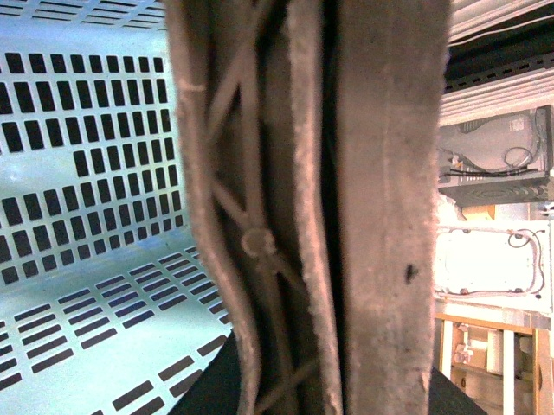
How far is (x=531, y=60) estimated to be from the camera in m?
0.560

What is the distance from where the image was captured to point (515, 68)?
58.2 cm

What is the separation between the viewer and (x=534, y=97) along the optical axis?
0.659m

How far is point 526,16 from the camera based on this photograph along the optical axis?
0.515m
